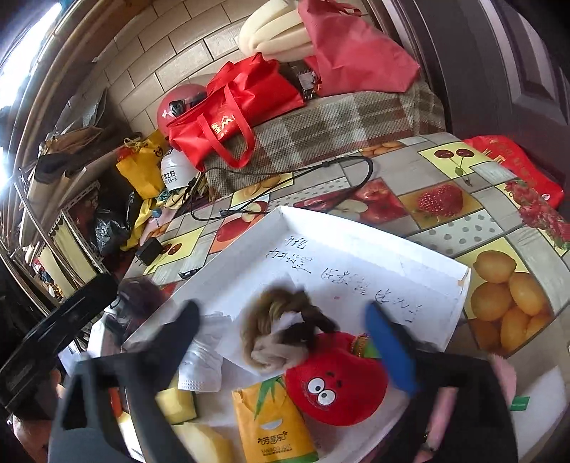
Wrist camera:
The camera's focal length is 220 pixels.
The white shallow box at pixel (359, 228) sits 0.207 m from the camera.
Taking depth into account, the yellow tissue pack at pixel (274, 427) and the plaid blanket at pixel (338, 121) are 0.590 m apart.
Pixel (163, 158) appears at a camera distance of 0.712 m.
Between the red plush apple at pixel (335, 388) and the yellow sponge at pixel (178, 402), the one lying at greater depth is the yellow sponge.
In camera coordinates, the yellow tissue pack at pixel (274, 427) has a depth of 0.104 m.
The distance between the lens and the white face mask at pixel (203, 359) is 0.160 m.
